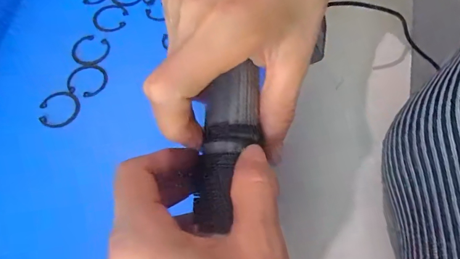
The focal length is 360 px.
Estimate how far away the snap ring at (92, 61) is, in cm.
35.6
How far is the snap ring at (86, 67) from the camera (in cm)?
33.9
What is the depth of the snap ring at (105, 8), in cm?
37.2
